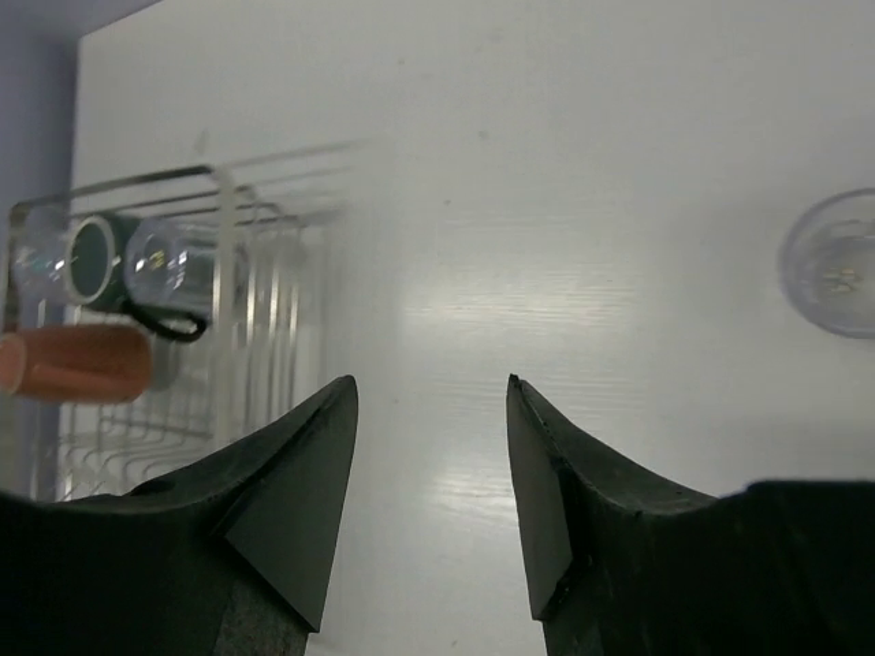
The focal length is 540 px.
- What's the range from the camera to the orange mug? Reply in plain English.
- Maybe 0.451 m.
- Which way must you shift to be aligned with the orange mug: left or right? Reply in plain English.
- Left, judging by the image.
